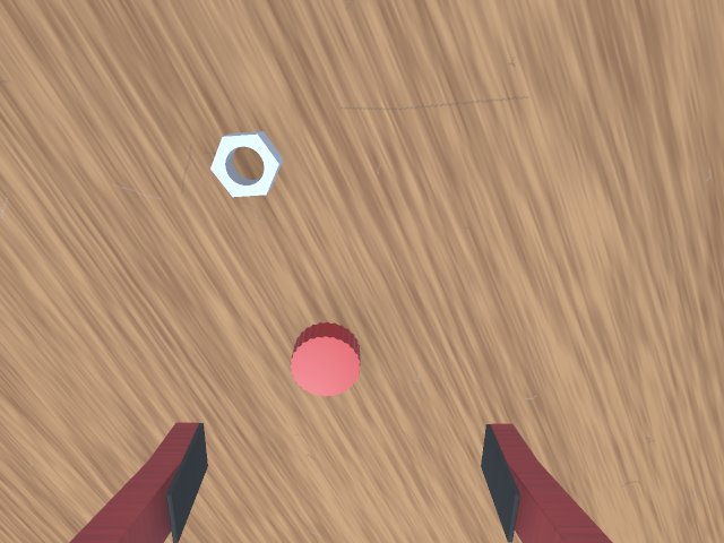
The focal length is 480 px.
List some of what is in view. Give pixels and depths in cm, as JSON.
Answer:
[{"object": "cap", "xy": [326, 359], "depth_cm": 17.9}, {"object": "nut", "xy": [229, 169], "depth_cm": 15.7}]

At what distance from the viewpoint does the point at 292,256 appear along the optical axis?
0.176 m

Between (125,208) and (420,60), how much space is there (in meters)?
0.112

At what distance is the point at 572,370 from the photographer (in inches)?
7.69

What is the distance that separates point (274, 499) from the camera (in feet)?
0.720

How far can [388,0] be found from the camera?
14.6cm

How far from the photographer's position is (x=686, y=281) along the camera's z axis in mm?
181

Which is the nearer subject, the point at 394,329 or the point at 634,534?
the point at 394,329

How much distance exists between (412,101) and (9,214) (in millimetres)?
146

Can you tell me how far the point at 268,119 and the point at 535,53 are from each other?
8.8cm

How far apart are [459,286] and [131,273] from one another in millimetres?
122

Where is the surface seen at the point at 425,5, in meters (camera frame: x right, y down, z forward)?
(0.019, -0.081, 0.146)

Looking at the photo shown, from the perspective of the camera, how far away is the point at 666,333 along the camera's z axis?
18.9 centimetres

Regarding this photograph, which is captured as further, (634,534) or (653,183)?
(634,534)

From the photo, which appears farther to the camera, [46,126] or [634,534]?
[634,534]

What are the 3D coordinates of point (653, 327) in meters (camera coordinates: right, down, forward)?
(0.114, 0.022, 0.188)

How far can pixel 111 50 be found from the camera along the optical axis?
0.493ft

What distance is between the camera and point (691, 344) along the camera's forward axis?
0.191 metres
